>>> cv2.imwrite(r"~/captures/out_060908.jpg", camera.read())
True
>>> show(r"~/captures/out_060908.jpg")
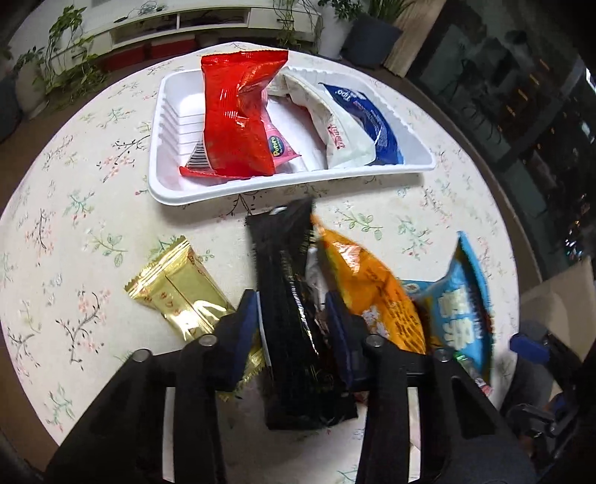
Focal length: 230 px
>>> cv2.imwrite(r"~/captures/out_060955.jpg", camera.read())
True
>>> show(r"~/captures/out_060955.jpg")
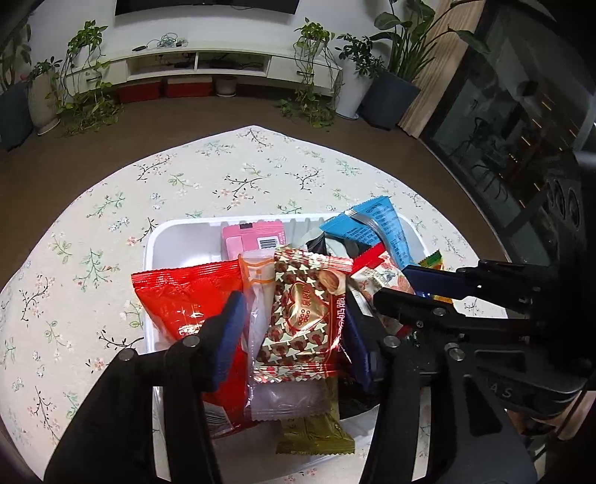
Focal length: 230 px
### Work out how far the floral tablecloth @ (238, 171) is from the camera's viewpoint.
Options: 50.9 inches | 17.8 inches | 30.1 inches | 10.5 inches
10.5 inches

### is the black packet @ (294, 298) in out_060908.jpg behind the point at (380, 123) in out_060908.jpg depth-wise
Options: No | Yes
No

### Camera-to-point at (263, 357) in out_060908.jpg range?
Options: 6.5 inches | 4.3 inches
4.3 inches

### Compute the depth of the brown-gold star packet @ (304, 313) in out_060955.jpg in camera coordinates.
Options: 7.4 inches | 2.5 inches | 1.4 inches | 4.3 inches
4.3 inches

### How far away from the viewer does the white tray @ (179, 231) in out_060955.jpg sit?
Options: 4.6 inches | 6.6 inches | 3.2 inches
6.6 inches

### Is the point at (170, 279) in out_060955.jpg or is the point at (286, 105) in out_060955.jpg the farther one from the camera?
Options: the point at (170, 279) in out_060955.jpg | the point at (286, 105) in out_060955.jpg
the point at (286, 105) in out_060955.jpg

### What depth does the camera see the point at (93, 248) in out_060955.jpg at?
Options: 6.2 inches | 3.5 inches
6.2 inches

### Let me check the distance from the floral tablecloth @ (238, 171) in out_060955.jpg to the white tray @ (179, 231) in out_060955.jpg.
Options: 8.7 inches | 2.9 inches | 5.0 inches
5.0 inches

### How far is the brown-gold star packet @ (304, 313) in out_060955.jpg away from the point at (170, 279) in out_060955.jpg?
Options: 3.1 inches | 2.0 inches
3.1 inches

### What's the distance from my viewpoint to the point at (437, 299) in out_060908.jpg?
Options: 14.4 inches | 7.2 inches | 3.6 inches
3.6 inches

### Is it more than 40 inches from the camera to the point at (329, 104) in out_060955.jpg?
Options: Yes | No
Yes

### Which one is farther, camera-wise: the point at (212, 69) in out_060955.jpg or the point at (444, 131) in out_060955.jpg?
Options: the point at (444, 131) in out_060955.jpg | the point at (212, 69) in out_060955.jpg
the point at (444, 131) in out_060955.jpg

